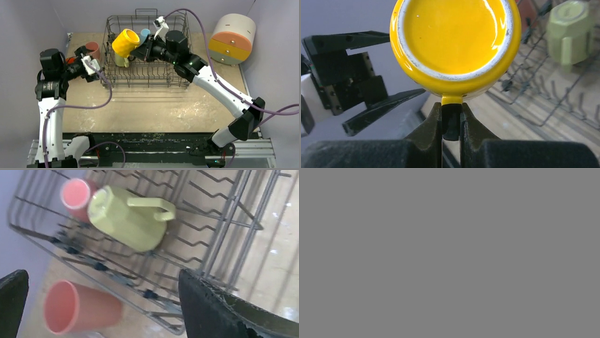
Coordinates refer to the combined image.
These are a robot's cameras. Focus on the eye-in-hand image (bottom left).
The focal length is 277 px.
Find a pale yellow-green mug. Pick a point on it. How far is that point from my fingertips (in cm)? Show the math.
Where the fingertips would meet: at (102, 277), depth ≈ 14.8 cm
Pale yellow-green mug: at (128, 214), depth ≈ 41.1 cm
Forward = object depth − fingertip depth = 41.1 − 14.8 = 26.3 cm
Right of the fingertips ≈ 2.4 cm
Down from the fingertips ≈ -5.0 cm
Distance = √(forward² + right² + down²) = √(26.3² + 2.4² + (-5.0)²) = 26.9 cm
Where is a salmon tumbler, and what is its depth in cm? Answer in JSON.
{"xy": [79, 307], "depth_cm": 42.6}
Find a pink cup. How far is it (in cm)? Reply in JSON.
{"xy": [75, 195], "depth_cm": 49.3}
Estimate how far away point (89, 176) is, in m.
0.683
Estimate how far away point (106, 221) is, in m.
0.410
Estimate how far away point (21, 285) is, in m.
0.139
